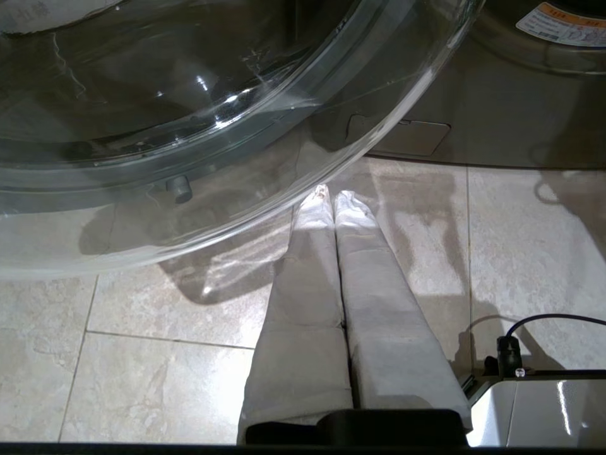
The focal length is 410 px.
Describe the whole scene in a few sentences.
A gripper with two long, pale, wrapped fingers reaches forward over a beige tiled floor. A round, transparent door hangs open across the upper left, and the dark front of an appliance with a sticker on it is at the upper right. A black cable and a dark-edged device are at the lower right, and shadows fall across the tiles.
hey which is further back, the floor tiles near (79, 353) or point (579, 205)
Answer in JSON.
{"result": "point (579, 205)"}
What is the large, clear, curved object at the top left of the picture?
An open round appliance door
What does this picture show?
A two-fingered gripper is held above a tiled floor beside an open, see-through round door and the dark front of what looks like a laundry machine.
